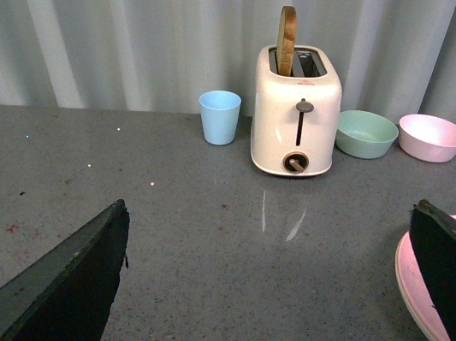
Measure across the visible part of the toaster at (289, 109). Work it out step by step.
Real span ≈ 12.7 cm
Edge pixels: (254, 107), (338, 114)
Apparent span = sqrt((338 - 254)^2 + (114 - 107)^2) = 84 px
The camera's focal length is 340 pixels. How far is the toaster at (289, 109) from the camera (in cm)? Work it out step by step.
Depth = focal length * real span / apparent span = 340 * 12.7 / 84 = 51.4 cm
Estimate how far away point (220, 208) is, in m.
0.51
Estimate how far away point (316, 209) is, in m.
0.51
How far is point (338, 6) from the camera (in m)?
0.66
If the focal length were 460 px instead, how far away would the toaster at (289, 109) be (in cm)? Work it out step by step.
Depth = focal length * real span / apparent span = 460 * 12.7 / 84 = 69.5 cm
